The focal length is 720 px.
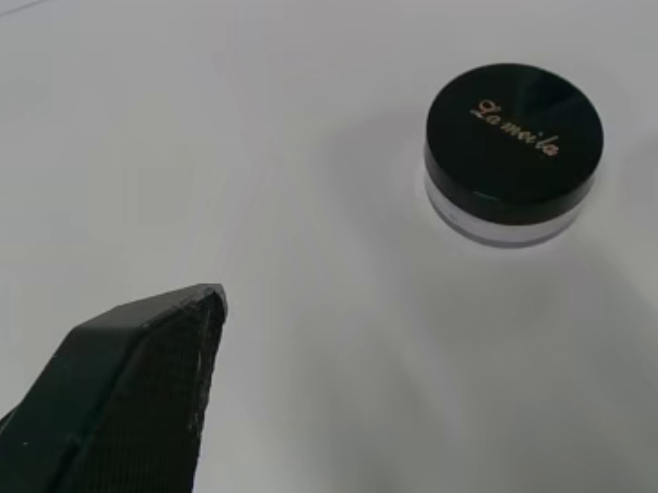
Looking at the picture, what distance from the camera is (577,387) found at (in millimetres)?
187

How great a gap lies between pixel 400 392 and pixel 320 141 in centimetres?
9.3

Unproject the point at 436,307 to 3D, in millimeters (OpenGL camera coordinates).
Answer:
(32, -18, -206)

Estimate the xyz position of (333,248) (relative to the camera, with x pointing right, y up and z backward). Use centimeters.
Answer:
(0.2, 0.0, -22.0)

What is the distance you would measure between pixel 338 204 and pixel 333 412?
0.225 feet

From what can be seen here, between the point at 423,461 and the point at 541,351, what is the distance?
1.80 inches

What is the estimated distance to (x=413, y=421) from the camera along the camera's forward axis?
0.189 meters

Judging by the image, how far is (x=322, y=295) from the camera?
0.211m

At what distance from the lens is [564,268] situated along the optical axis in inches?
8.19

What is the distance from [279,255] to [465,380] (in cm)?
6.8

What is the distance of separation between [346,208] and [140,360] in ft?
0.514

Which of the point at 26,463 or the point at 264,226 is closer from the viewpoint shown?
the point at 26,463

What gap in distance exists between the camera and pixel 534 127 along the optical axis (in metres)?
0.205

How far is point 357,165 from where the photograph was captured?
236 millimetres

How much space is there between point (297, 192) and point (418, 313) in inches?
2.29

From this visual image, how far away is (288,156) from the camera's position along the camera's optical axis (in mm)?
240

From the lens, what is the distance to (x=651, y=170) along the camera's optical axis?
22.3cm

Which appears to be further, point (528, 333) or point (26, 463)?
point (528, 333)

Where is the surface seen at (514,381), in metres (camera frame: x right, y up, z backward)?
(0.051, -0.037, -0.191)

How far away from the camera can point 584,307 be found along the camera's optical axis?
0.657 ft
